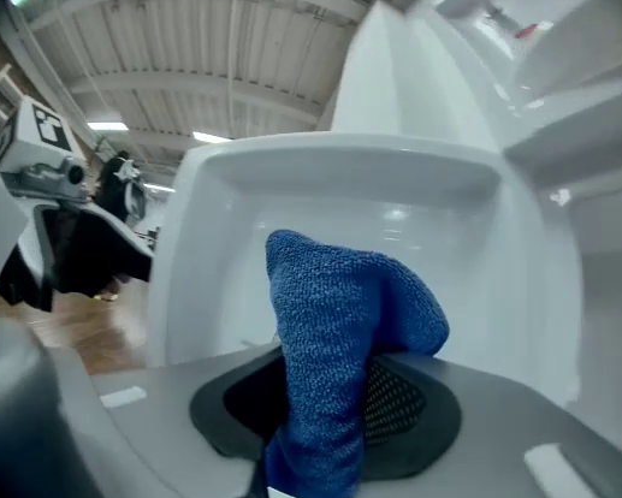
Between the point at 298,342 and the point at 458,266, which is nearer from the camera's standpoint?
the point at 298,342

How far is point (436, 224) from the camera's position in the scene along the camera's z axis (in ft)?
0.46

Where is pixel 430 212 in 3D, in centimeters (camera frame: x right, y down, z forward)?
(10.7, -3.5, 14.4)

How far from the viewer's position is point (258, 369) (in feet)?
0.20

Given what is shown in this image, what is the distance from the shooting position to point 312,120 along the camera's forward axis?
8.487ft

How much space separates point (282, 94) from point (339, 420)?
3365mm

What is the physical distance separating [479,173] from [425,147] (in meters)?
0.05

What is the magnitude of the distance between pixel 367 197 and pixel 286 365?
0.15 metres

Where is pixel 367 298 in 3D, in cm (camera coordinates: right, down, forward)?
(2.3, 2.1, 7.1)

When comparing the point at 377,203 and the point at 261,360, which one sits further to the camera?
the point at 377,203

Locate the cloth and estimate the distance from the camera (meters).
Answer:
(339, 350), 0.065 meters

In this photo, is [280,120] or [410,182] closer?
[410,182]

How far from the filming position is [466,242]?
0.392 ft

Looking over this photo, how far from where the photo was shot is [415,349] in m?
0.07

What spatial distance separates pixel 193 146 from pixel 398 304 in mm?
4773

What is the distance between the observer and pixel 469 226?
0.12m

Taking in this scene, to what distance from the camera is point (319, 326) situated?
6.8 centimetres

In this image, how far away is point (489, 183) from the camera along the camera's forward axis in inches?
3.86
